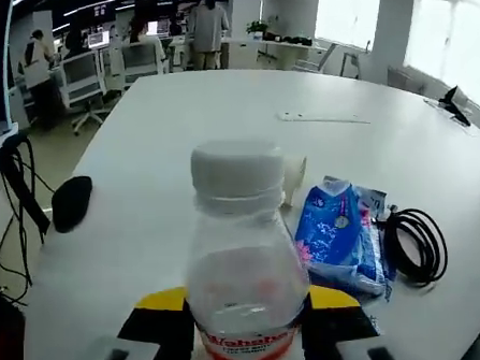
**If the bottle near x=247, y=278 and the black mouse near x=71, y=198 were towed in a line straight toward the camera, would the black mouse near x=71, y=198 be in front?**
no

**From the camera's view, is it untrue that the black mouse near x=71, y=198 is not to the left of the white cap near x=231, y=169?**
yes

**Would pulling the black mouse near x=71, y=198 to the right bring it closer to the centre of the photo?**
yes

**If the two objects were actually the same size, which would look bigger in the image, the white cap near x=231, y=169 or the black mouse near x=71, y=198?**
the white cap

